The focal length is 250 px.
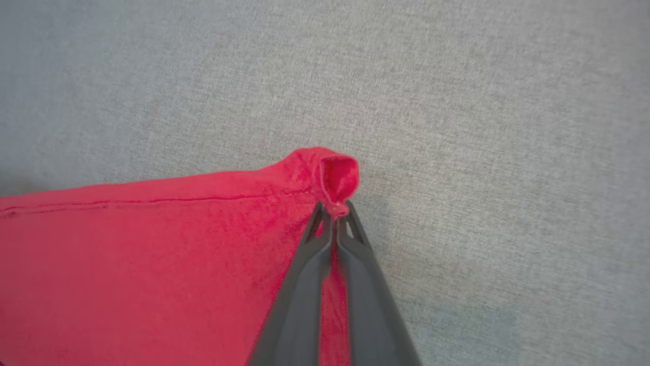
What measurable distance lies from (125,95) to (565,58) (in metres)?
0.30

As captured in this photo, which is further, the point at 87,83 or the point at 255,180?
the point at 87,83

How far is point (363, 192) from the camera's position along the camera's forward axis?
14.7 cm

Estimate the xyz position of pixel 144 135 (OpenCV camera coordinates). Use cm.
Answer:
(-13.0, -3.3, 17.8)

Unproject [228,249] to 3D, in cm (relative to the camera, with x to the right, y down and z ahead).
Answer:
(-5.5, 3.9, 14.4)

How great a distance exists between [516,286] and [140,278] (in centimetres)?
21.7

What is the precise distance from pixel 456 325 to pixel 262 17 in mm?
231

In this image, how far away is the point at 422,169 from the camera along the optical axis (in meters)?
0.14

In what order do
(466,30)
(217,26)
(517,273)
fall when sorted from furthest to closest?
(217,26), (466,30), (517,273)

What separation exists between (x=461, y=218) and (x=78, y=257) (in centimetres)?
24.4

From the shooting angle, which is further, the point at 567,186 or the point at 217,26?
the point at 217,26

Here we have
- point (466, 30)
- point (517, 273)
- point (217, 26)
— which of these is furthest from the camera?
point (217, 26)

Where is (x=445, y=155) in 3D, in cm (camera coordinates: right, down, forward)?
(6.9, -1.5, 14.2)

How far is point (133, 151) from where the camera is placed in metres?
0.18

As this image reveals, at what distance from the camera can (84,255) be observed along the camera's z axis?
6.30 inches

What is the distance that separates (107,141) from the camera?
18.4cm

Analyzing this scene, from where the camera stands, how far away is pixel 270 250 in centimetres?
13.8

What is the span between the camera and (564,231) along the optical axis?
128 millimetres

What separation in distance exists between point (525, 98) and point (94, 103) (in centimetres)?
30.3

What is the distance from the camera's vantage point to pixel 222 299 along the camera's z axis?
140 mm

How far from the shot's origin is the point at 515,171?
0.445ft

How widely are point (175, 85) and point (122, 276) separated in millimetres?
134
